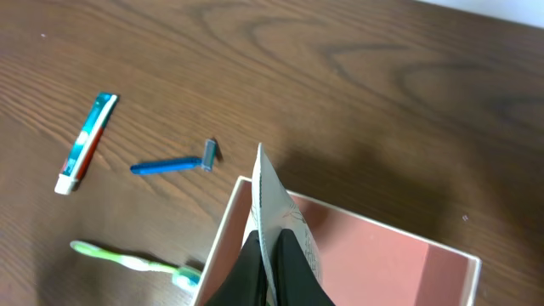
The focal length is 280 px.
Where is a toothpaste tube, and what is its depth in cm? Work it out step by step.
Pixel: (78, 160)
Opposite edges: (61, 193), (110, 94)
Size in the image = √((110 - 61)² + (193 - 94)²) = 110 px
Real size ≈ 14.4 cm
Depth = focal length × real size / size in the image = 280 × 14.4 / 110 = 36.7 cm
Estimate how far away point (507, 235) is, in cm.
27.4
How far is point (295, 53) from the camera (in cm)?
35.4
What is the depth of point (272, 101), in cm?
34.6
